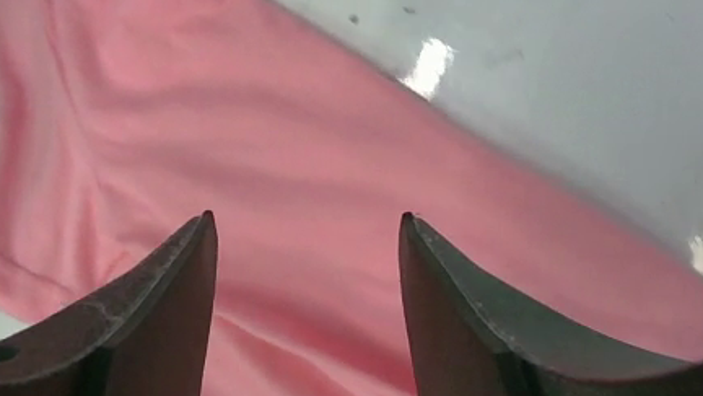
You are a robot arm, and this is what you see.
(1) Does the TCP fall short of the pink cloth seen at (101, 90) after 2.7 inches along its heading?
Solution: yes
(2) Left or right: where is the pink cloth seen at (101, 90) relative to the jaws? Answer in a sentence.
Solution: To grasp the pink cloth seen at (101, 90), the jaws have to slide left.
